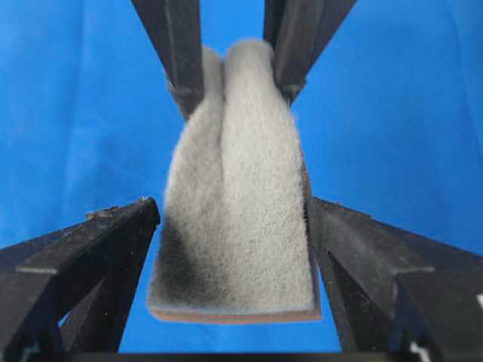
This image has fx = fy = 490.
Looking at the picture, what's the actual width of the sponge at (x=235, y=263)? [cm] Close to 4.8 centimeters.
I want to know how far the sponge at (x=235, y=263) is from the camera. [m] Roughly 0.151 meters.
